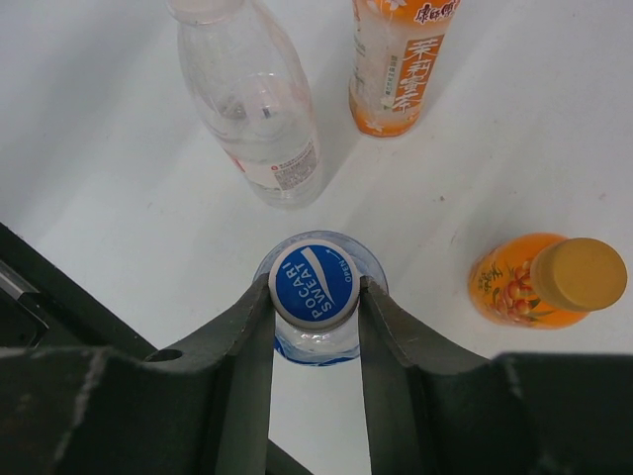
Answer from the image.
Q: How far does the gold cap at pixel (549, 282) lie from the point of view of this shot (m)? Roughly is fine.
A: In camera coordinates, the gold cap at pixel (549, 282) has a depth of 0.21 m.
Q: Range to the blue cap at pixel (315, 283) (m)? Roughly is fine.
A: The depth of the blue cap at pixel (315, 283) is 0.13 m.
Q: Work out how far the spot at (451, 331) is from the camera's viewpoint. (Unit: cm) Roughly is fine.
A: Seen from the camera, the spot at (451, 331) lies at a depth of 31 cm.
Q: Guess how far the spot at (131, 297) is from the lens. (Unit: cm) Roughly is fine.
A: The camera sees the spot at (131, 297) at a depth of 34 cm.
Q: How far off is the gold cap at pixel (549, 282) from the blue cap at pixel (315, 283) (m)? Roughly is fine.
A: As the crow flies, the blue cap at pixel (315, 283) to the gold cap at pixel (549, 282) is 0.15 m.
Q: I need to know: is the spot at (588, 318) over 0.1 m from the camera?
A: yes
